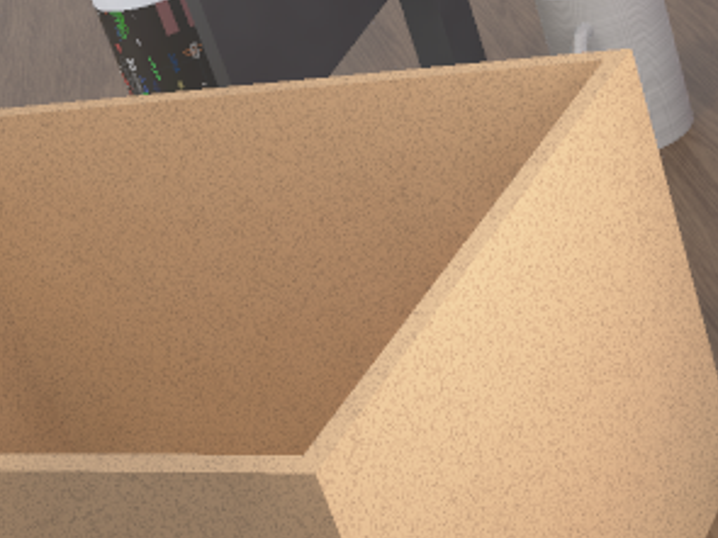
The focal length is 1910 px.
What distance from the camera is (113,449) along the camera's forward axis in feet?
3.55

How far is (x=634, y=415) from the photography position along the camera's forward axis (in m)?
0.80

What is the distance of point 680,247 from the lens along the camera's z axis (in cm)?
84.9

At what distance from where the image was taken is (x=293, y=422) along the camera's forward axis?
39.71 inches

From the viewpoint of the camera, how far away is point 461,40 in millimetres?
1288
